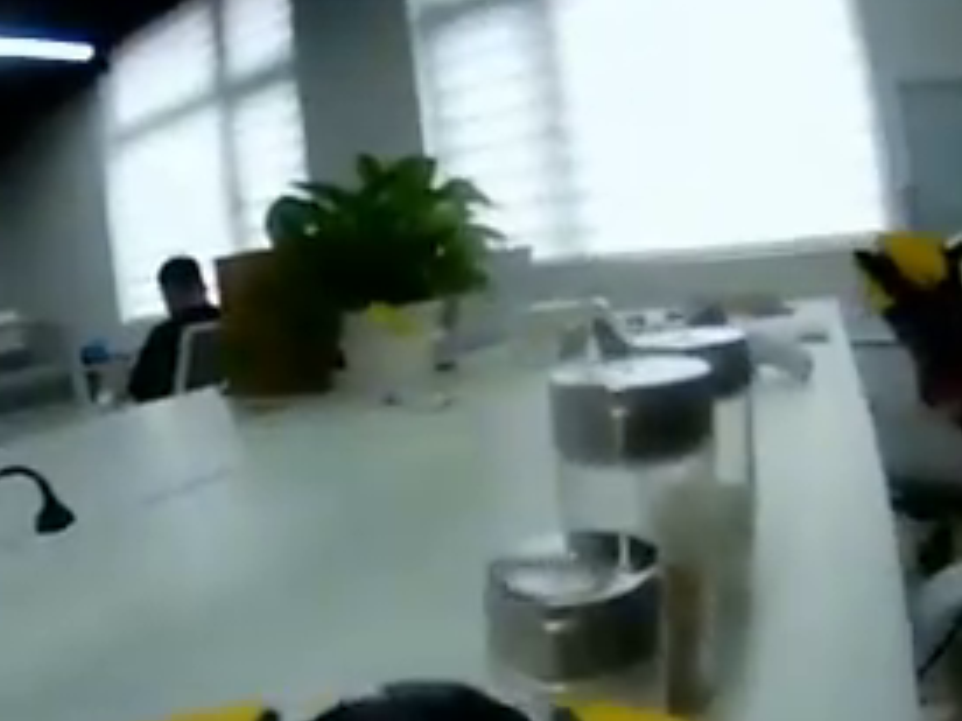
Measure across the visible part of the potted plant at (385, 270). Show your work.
Real size ≈ 27.3 cm
Opposite edges: (329, 303), (478, 217)
Size in the image = sqrt((478 - 329)^2 + (303 - 217)^2) = 172 px
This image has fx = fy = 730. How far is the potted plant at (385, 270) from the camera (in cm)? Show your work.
Depth = focal length * real size / size in the image = 730 * 27.3 / 172 = 115.9 cm
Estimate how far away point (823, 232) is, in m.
2.153
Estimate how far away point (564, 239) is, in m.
2.684
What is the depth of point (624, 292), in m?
2.580
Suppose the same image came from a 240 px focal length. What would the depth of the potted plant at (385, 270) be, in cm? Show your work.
Depth = focal length * real size / size in the image = 240 * 27.3 / 172 = 38.1 cm
